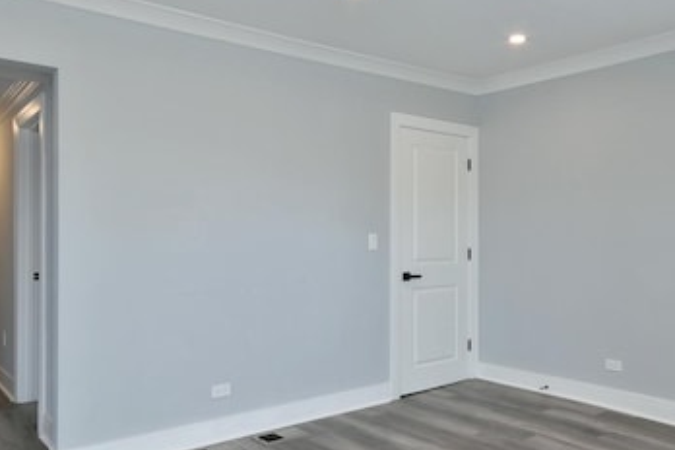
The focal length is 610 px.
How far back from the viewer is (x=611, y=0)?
3473 mm

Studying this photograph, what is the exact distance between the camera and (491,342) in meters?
5.39

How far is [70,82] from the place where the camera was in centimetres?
356

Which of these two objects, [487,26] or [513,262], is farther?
[513,262]

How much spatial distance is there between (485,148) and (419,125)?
2.41ft

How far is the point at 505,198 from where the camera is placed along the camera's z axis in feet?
17.3

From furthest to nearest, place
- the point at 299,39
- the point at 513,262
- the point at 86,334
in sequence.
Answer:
the point at 513,262 → the point at 299,39 → the point at 86,334

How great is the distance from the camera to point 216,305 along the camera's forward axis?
406 centimetres

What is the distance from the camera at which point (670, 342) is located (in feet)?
13.3

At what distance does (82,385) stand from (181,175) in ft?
4.36

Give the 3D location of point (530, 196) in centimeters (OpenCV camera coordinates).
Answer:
(164, -24, 506)

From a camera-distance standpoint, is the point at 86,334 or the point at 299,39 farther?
the point at 299,39

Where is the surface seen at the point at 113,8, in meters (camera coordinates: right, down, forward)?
(-1.27, -1.24, 3.68)

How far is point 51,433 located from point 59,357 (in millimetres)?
596

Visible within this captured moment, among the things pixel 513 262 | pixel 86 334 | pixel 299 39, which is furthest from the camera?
pixel 513 262

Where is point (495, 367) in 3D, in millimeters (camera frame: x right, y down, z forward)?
(1420, 1271, 5345)

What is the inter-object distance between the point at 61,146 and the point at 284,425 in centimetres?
228

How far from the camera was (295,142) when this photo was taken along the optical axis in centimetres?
443

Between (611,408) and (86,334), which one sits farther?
(611,408)

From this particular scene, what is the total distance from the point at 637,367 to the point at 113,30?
13.5 ft

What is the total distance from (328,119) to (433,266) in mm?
1585

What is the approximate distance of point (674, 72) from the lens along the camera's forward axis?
4068mm

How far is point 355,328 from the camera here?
15.6 feet
